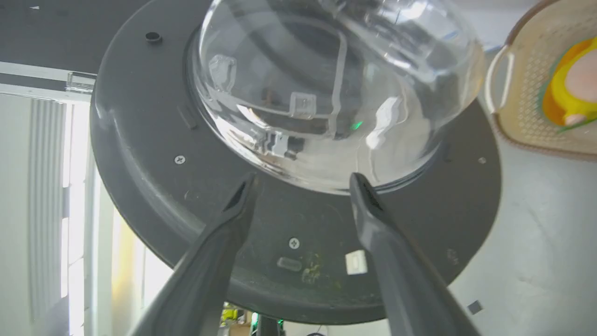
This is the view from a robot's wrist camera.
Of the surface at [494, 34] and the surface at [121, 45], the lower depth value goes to the surface at [121, 45].
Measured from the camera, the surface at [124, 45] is 0.24 m away.
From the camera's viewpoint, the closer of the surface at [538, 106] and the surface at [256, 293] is the surface at [256, 293].
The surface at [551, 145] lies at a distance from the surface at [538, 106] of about 0.06 m.
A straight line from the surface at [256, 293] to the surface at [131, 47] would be 0.28 m long.
